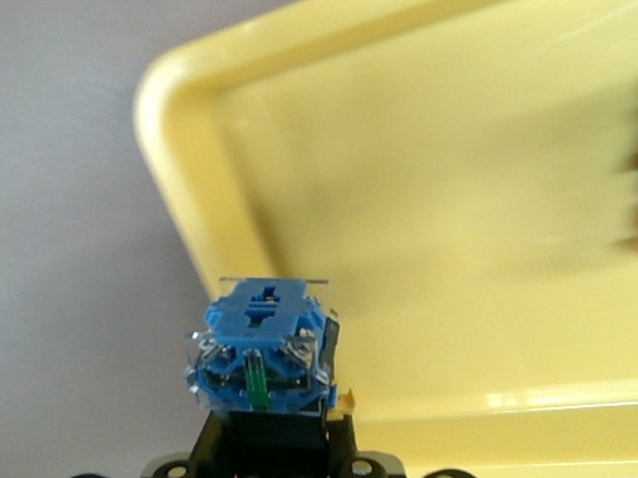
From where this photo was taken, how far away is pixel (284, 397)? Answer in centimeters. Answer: roughly 12.1 cm
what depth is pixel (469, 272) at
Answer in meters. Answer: roughly 0.250 m
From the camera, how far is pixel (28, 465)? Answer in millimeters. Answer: roughly 424 mm
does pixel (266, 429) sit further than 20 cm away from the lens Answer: no
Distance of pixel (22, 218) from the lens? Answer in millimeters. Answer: roughly 296 mm
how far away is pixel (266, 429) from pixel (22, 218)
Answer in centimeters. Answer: roughly 24.6 cm
